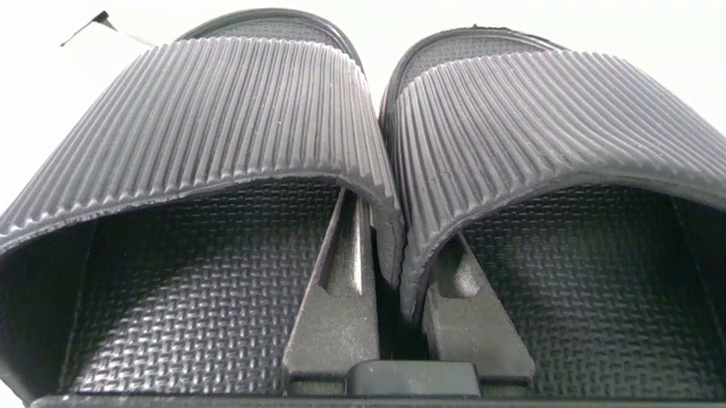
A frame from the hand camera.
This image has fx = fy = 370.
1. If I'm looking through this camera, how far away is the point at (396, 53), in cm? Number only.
35.6
